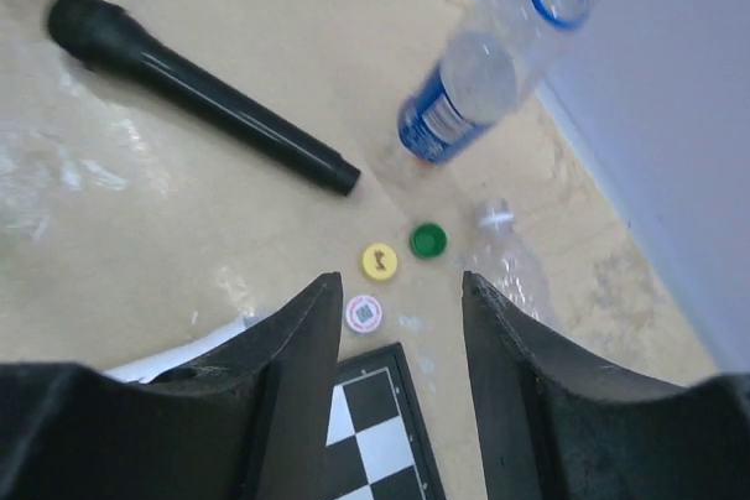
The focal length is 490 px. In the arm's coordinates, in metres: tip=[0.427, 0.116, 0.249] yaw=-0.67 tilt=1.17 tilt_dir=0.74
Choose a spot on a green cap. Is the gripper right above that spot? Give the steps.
Green cap: pixel (427, 239)
Where the gripper would land: (291, 326)
Error right in the image ~ 0.108 m
Error up in the image ~ 0.074 m
Image right, in the arm's axes = (cos(yaw), sin(yaw)) = (cos(-0.67), sin(-0.67)) = (0.784, -0.621)
Image up, in the arm's axes = (-sin(yaw), cos(yaw)) = (0.621, 0.784)
Move = error right * image right + error up * image up = 0.108 * (0.784, -0.621) + 0.074 * (0.621, 0.784) = (0.131, -0.009) m
New position = tip + move = (0.427, 0.116) + (0.131, -0.009) = (0.558, 0.107) m
Length of the move = sqrt(0.131**2 + (-0.009)**2) = 0.131 m
Lined up (within 0.02 m)? 0.131 >= 0.02, so no
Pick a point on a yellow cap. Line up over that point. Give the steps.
Yellow cap: pixel (378, 261)
Where the gripper would land: (291, 326)
Error right in the image ~ 0.063 m
Error up in the image ~ 0.051 m
Image right, in the arm's axes = (cos(yaw), sin(yaw)) = (cos(-0.67), sin(-0.67)) = (0.784, -0.621)
Image up, in the arm's axes = (-sin(yaw), cos(yaw)) = (0.621, 0.784)
Move = error right * image right + error up * image up = 0.063 * (0.784, -0.621) + 0.051 * (0.621, 0.784) = (0.081, 0.001) m
New position = tip + move = (0.427, 0.116) + (0.081, 0.001) = (0.508, 0.117) m
Length of the move = sqrt(0.081**2 + 0.001**2) = 0.081 m
Lined up already (within 0.02 m)? 0.081 >= 0.02, so no
